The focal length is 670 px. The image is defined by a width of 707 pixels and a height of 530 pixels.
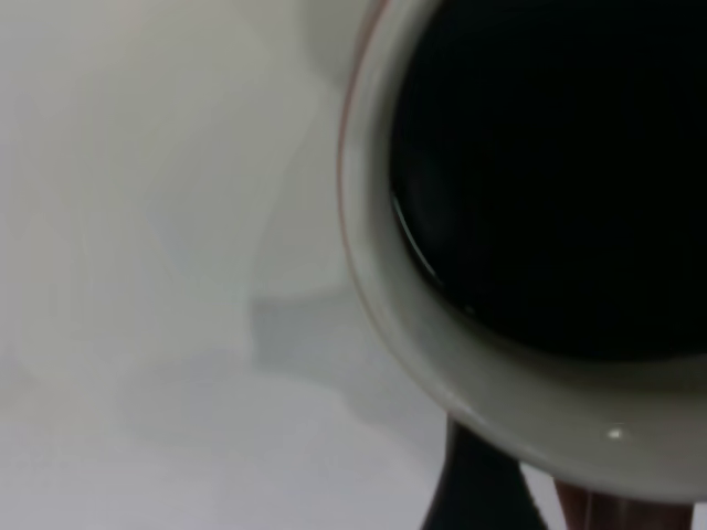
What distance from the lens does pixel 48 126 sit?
19.3cm

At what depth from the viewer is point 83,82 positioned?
187 millimetres

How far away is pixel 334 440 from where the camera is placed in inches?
8.49

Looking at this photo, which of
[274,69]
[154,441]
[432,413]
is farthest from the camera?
[154,441]

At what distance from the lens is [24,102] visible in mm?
192

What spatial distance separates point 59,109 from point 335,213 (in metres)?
0.082

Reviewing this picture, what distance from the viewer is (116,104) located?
0.188m

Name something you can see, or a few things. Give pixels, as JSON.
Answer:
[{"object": "coffee", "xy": [551, 166]}]

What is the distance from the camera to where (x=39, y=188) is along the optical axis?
0.200 metres

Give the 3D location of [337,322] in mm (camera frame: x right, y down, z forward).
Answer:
(-7, 15, 201)

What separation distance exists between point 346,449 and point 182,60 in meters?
0.126

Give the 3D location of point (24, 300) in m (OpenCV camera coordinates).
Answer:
(-0.106, 0.009, 0.215)

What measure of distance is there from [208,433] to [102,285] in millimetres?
58

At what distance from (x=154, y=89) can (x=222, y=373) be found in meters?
0.087

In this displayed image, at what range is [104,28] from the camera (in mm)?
182

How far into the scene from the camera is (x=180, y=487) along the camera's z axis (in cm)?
23.2

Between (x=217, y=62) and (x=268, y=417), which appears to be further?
(x=268, y=417)
